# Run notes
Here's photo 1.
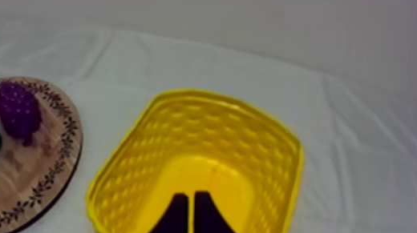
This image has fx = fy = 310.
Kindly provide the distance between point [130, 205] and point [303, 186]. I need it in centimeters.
around 24.0 cm

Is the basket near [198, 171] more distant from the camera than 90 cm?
no

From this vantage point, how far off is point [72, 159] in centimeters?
around 37.0 cm

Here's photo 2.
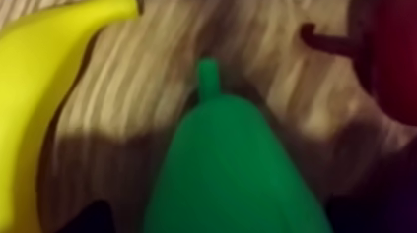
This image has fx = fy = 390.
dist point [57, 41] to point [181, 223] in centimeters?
around 6.5 cm

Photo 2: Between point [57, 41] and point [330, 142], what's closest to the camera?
point [57, 41]

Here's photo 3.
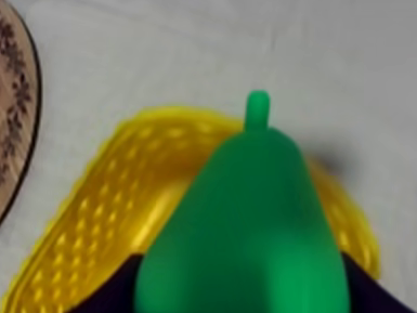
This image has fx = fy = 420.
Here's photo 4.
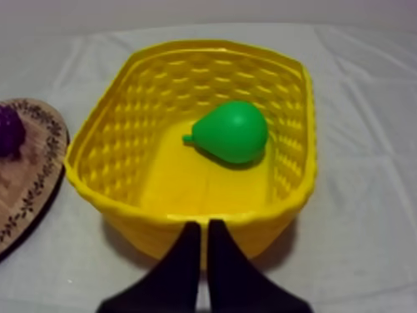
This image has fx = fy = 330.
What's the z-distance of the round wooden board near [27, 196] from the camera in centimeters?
around 31.5 cm

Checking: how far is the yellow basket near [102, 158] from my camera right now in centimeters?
around 26.8 cm

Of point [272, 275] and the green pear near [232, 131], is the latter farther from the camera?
yes

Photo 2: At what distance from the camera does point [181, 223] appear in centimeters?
around 9.2 cm

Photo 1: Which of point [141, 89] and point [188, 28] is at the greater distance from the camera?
point [188, 28]

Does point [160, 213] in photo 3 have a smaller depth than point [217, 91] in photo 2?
no

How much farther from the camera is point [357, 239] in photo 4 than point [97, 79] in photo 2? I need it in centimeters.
14.8 cm

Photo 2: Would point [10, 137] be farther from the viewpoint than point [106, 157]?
no

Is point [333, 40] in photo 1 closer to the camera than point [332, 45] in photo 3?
no

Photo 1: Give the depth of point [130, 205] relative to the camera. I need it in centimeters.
around 32.8 cm

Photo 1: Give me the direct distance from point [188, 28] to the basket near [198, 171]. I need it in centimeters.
around 32.8 cm

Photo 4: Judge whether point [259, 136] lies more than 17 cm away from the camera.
yes

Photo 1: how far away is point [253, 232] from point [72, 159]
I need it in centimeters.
around 24.1 cm

